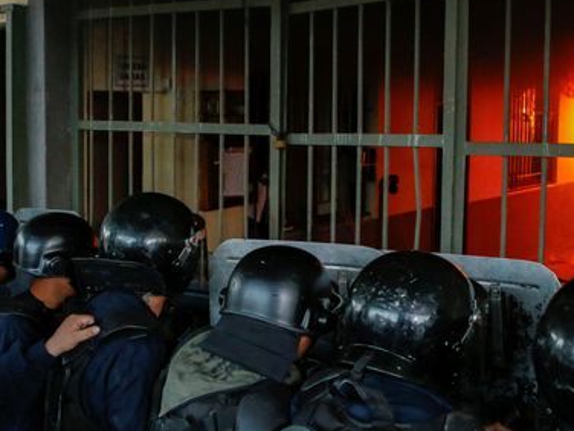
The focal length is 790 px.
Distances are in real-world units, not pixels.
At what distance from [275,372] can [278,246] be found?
21.2 inches

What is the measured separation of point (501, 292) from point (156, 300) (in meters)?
1.31

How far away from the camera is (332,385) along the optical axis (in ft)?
7.68

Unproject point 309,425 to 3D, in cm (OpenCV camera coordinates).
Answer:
(6, 57, 220)

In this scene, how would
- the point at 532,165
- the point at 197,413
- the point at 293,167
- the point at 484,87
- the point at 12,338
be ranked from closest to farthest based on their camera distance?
the point at 197,413 → the point at 12,338 → the point at 293,167 → the point at 484,87 → the point at 532,165

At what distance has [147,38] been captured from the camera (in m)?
5.72

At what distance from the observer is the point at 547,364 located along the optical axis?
221cm

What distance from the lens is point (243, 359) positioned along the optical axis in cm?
252

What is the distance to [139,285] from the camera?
3035 mm

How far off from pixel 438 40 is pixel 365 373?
6.72 metres

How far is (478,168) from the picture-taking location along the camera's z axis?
8.99 m

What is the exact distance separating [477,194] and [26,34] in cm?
517

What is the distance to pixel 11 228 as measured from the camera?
13.1ft

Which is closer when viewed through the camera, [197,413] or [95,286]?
[197,413]

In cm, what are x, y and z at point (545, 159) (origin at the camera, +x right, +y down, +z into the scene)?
(123, -27, 391)

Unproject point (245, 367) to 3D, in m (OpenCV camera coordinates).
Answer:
(-0.14, 0.48, 2.52)

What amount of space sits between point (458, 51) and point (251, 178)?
2655 millimetres

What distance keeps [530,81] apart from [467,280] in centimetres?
700

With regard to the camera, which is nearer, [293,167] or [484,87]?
[293,167]

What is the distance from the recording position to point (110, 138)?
5530 mm

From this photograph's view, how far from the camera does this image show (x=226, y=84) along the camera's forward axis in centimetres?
601

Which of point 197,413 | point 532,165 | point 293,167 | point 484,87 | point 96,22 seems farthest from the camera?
point 532,165
